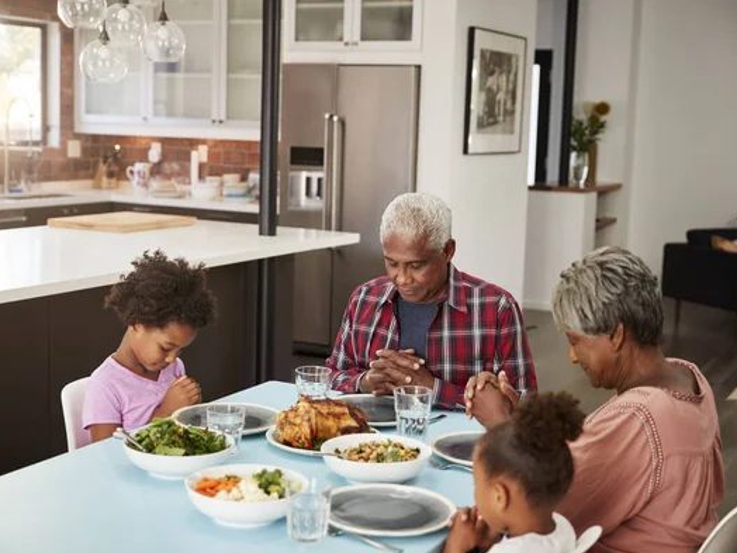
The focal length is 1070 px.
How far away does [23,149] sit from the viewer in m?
7.66

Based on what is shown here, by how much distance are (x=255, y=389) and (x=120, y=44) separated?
1.64 metres

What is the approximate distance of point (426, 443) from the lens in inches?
95.5

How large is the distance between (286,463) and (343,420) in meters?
0.19

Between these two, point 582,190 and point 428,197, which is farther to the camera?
point 582,190

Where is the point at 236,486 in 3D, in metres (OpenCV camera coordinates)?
(-0.24, 0.38, 1.96)

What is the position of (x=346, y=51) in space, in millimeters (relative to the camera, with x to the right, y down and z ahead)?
(-133, -1377, 6581)

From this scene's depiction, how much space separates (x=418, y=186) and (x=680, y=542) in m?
4.70

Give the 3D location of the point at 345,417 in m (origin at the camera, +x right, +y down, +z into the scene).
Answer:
(-0.05, 0.32, 2.42)

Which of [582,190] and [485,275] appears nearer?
[485,275]

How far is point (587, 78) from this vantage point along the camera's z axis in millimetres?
9622

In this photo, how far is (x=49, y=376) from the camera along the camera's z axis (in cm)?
391

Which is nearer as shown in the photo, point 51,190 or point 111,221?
point 111,221

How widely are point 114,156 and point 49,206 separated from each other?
1.40 meters

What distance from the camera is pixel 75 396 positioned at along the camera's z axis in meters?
2.68

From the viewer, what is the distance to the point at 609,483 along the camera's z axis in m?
1.98

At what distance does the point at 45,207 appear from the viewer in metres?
7.05

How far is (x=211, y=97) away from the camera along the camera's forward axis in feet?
25.2

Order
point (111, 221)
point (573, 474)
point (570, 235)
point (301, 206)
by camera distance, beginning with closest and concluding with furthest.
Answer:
point (573, 474)
point (111, 221)
point (301, 206)
point (570, 235)

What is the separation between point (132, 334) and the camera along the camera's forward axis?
263 centimetres

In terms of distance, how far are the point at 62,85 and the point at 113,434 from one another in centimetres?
604

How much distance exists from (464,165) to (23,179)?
3188 mm

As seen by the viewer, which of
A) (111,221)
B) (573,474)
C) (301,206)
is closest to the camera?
(573,474)
